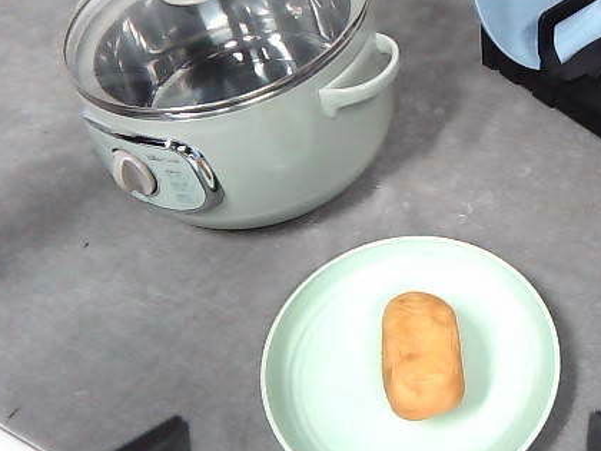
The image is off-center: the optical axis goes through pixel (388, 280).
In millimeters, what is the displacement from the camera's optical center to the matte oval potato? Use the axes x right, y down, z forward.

[21, 46, 397]

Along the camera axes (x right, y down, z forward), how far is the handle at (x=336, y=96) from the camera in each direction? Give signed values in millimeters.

[-36, -129, 453]

